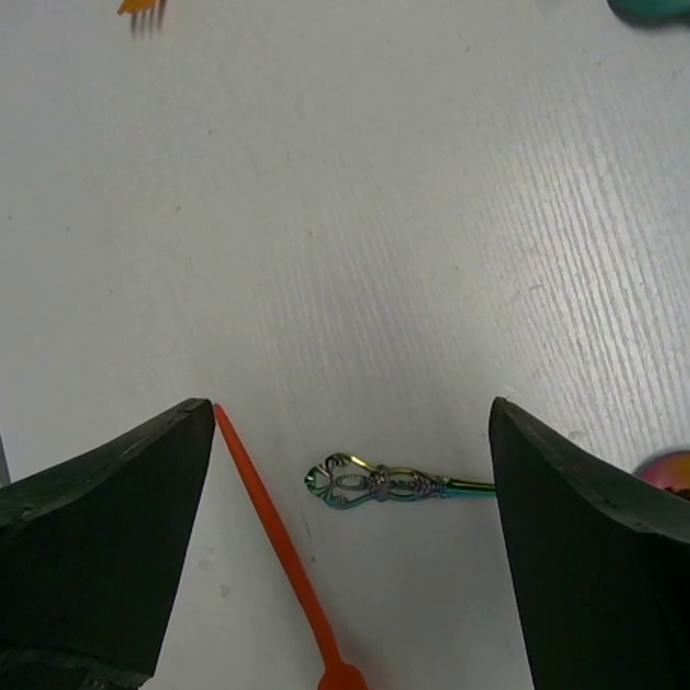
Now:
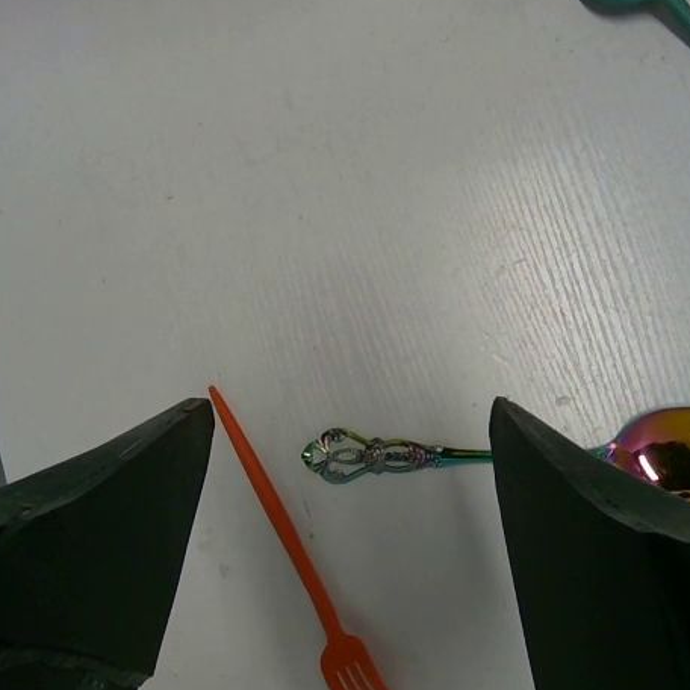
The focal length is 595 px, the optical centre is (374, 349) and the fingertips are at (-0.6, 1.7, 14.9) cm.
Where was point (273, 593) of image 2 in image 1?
[272, 616]
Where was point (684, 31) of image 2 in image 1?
out of view
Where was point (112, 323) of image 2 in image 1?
[118, 334]
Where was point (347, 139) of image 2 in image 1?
[360, 153]
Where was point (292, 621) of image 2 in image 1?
[290, 645]
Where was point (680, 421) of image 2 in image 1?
out of view
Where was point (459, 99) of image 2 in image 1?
[478, 113]
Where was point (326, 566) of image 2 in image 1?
[326, 592]
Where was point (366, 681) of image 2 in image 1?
out of view
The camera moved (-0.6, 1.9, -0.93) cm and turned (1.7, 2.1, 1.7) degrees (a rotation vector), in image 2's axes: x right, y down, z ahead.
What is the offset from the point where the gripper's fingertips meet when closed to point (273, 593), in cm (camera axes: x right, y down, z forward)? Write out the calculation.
Match in image 1: (272, 616)
Lens distortion: small
With the camera's turn undone = (272, 616) rotated by (-1.7, -2.1, -1.7) degrees = (256, 643)
Disparity in y = 643 - 593 = 50 px
Pixels from centre = 643 - 349 = 294 px
Depth = (focal length * move down - pixels from centre * move ahead) / disparity = (595 * 1.9 - 294 * (-0.93)) / 50 = (1130.5 - (-273.42)) / 50 = 1403.92 / 50 = 28.1 cm
Right of the camera = (x - centre x) * depth / focal length = (273 - 374) * 28.1 / 595 = -4.8 cm
Down from the camera = (y - centre y) * depth / focal length = (593 - 349) * 28.1 / 595 = 11.5 cm
From the fingertips = (right, down, depth) - fingertips = (-4.8, 11.5, 28.1) - (-0.6, 1.7, 14.9) = (-4.2, 9.8, 13.2) cm
Between the fingers? no
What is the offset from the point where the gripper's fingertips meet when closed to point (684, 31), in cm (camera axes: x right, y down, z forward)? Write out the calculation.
Match in image 1: out of view, so can't triangulate
Estimated depth: about 26.3 cm
Right of the camera: about 13.9 cm
Down from the camera: about -14.3 cm
From the fingertips = (right, down, depth) - fingertips = (13.9, -14.3, 26.3) - (-0.6, 1.7, 14.9) = (14.5, -16.0, 11.4) cm
Between the fingers? no
